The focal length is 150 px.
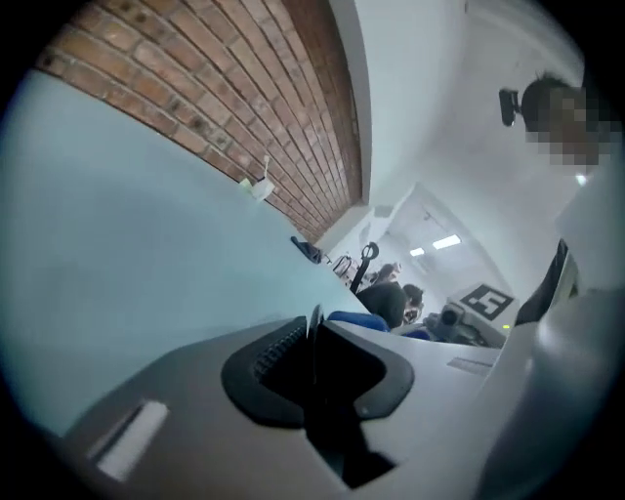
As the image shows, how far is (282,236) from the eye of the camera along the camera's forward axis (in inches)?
19.64

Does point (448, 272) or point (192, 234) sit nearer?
point (192, 234)

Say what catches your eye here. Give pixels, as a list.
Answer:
- calculator (314, 323)

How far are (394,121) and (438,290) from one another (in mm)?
4942

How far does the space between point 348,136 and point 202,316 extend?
103.4 centimetres

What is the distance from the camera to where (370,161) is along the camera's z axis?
35.03 inches

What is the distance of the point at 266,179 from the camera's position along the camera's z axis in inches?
21.84

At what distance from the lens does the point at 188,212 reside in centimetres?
19.4

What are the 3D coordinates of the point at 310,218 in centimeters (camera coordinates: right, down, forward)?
(-1.9, -24.9, 122.1)

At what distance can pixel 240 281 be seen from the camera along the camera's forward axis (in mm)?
185

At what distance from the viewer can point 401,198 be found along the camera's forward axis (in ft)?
5.05

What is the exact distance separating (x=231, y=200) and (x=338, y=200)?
3.628 feet

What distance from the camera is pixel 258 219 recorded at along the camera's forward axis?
0.44 metres

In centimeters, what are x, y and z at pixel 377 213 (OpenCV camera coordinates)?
(83.4, -44.3, 177.7)

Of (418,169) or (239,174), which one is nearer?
(239,174)

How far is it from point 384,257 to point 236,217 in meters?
4.66

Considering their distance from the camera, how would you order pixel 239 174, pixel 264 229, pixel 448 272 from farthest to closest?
pixel 448 272
pixel 239 174
pixel 264 229

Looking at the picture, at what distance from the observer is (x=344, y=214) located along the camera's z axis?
1.68m
